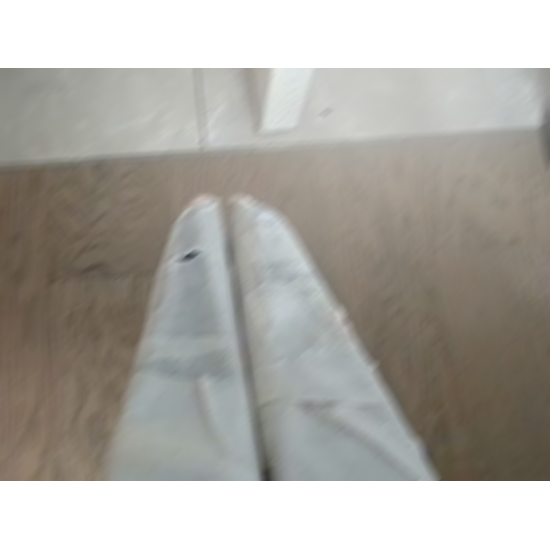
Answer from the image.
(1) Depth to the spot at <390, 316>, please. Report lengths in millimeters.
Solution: 742 mm
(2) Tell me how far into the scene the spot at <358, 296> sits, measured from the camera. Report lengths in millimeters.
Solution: 743 mm
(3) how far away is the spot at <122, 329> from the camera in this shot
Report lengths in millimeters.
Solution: 699 mm
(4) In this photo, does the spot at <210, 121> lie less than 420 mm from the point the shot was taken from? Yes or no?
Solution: No
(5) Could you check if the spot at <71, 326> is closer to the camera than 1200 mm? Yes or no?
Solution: Yes
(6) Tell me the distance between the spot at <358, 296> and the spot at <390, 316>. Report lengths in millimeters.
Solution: 36 mm
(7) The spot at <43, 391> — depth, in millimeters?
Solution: 669 mm
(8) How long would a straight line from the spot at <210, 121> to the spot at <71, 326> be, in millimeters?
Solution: 274 mm
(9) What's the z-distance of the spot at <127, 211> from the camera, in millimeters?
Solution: 738 mm
